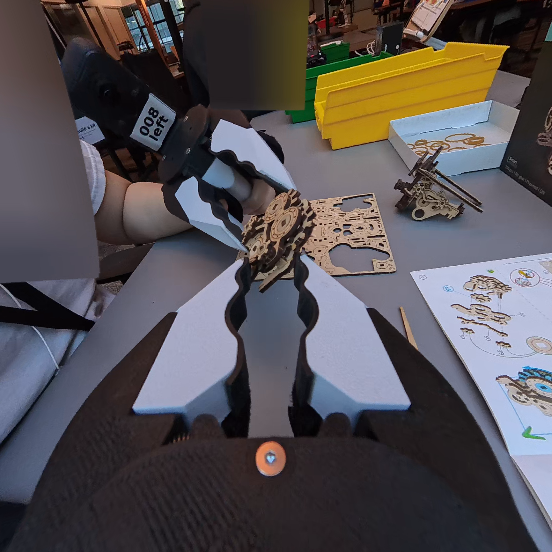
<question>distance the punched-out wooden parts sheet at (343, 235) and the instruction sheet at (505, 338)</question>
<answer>Around 181 mm, point to point.</answer>
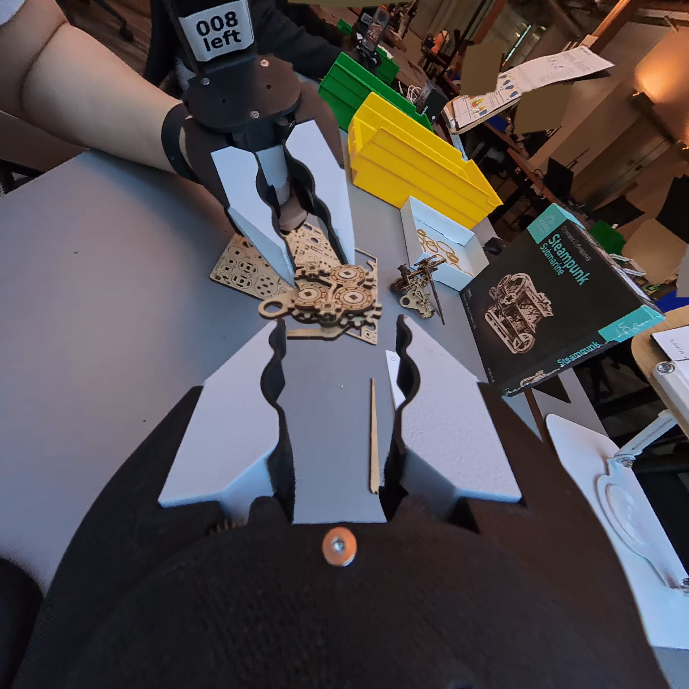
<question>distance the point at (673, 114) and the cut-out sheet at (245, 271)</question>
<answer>Around 7323 mm, point to point.</answer>
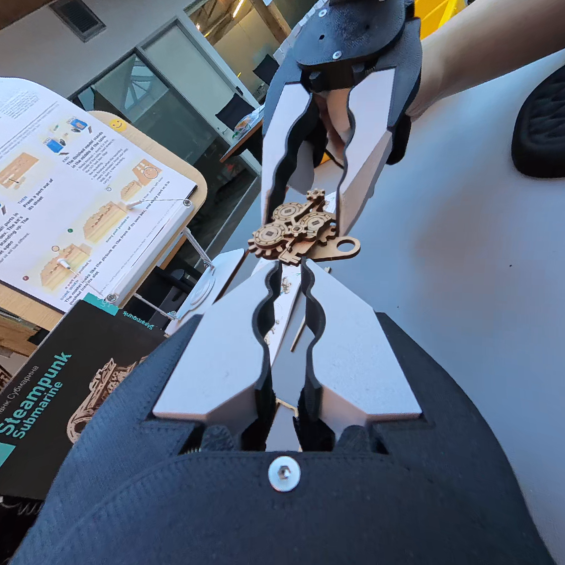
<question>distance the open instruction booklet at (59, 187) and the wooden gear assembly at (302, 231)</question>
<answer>Around 460 mm, point to point.</answer>
